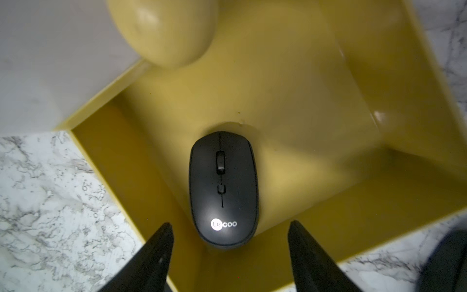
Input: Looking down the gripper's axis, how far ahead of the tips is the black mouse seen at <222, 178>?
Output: The black mouse seen at <222, 178>: 43 mm.
